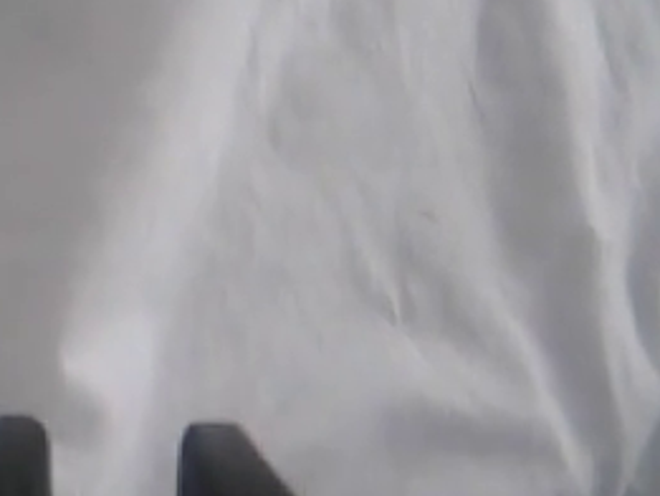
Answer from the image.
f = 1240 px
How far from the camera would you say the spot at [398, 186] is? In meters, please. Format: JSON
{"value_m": 0.285}
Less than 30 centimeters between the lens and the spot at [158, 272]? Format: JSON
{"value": true}
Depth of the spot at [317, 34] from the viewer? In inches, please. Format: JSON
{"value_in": 10.6}
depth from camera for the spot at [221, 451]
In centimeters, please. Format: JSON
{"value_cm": 12.0}
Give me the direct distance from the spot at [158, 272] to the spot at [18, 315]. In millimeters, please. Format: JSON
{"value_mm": 31}
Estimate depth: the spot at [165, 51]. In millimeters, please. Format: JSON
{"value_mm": 241}
